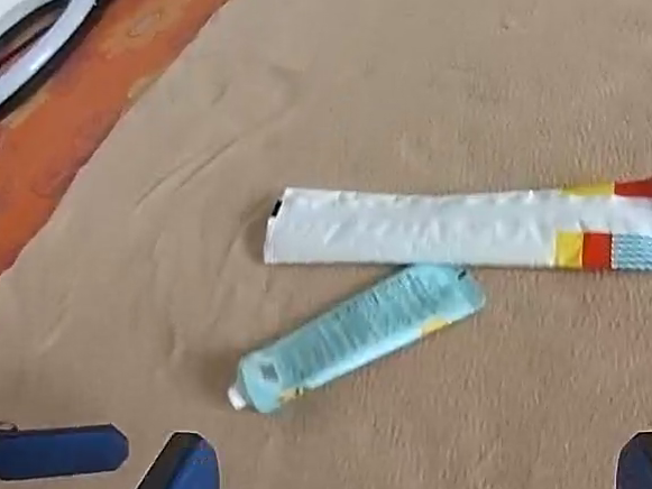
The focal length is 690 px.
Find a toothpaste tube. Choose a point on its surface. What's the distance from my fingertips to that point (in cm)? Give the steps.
Where the fingertips would meet: at (424, 451), depth ≈ 12.9 cm
Toothpaste tube: at (416, 302), depth ≈ 27.0 cm
Forward = object depth - fingertip depth = 27.0 - 12.9 = 14.1 cm
Right of the fingertips ≈ -0.2 cm
Down from the fingertips ≈ -2.1 cm
Total distance = √(forward² + right² + down²) = √(14.1² + (-0.2)² + (-2.1)²) = 14.3 cm
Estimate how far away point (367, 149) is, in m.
0.341
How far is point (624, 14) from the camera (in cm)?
35.1
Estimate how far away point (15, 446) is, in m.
0.212
